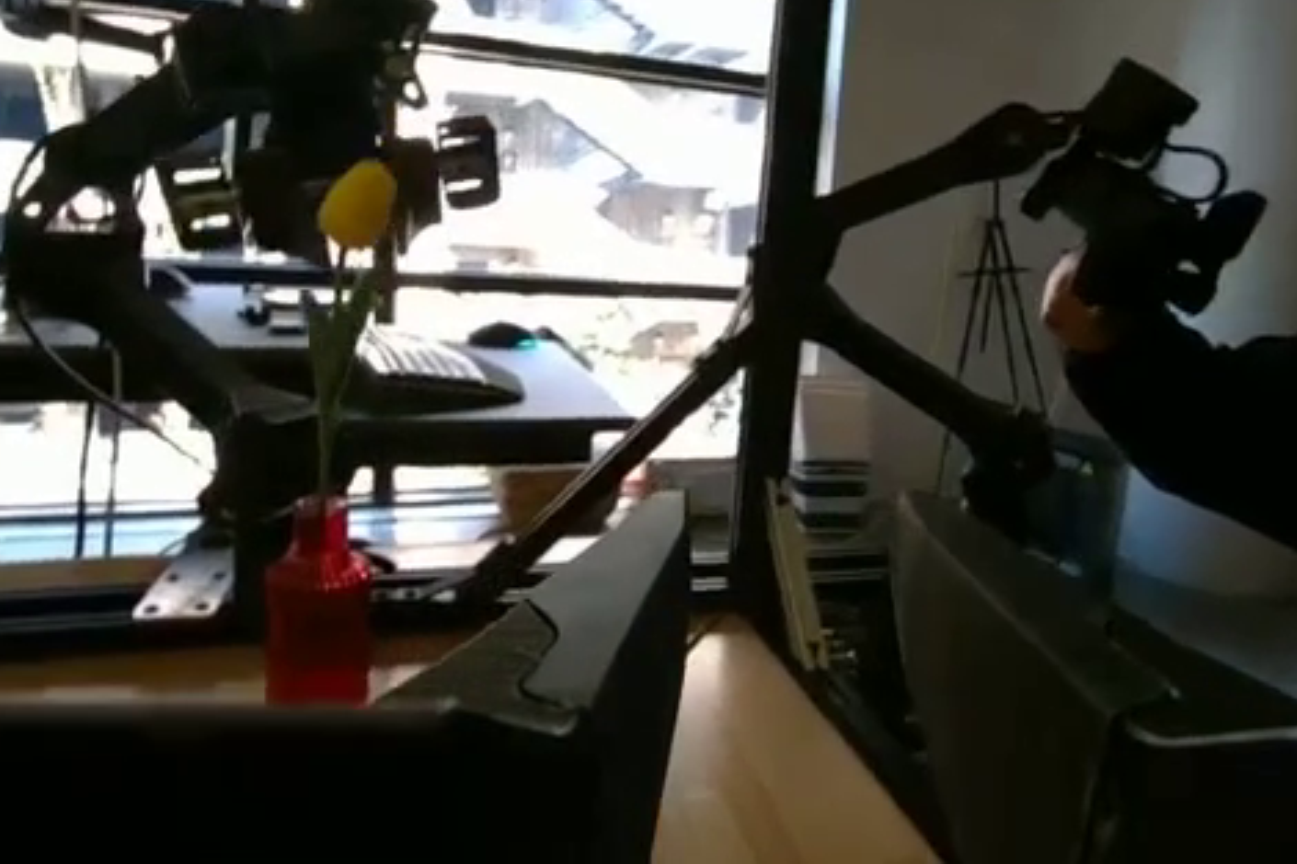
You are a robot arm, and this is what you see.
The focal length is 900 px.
Input: Does the yellow tulip fit in 76 mm of space side to side?
Output: Yes
Input: what depth is the red vase at
No need to be exact.
Output: Approximately 525 mm
